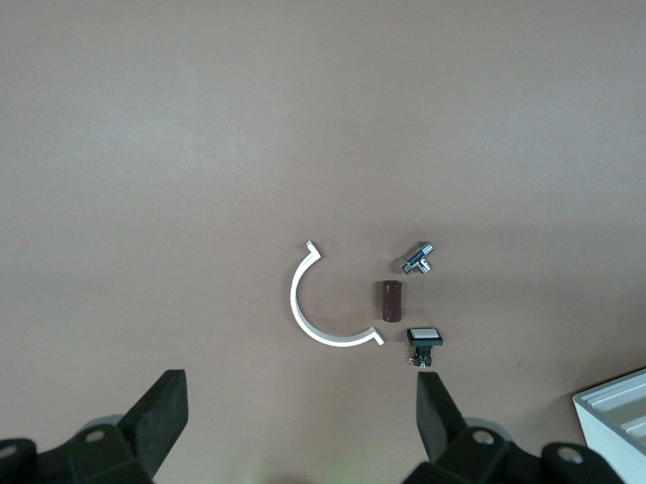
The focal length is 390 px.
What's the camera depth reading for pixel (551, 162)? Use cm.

approximately 60 centimetres

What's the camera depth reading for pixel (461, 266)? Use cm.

approximately 62 centimetres

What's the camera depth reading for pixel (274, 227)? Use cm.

approximately 61 centimetres

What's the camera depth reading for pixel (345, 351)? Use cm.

approximately 64 centimetres

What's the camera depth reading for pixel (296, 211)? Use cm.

approximately 60 centimetres

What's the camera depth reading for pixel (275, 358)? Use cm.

approximately 64 centimetres

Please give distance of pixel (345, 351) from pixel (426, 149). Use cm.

approximately 35 centimetres

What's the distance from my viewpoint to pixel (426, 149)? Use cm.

approximately 59 centimetres

